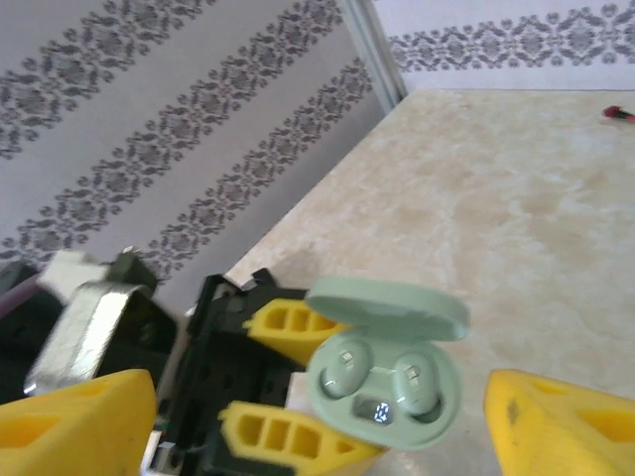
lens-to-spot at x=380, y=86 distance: 75 cm
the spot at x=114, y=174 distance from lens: 55 cm
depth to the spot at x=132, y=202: 57 cm
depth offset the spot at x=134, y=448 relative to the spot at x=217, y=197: -56 cm
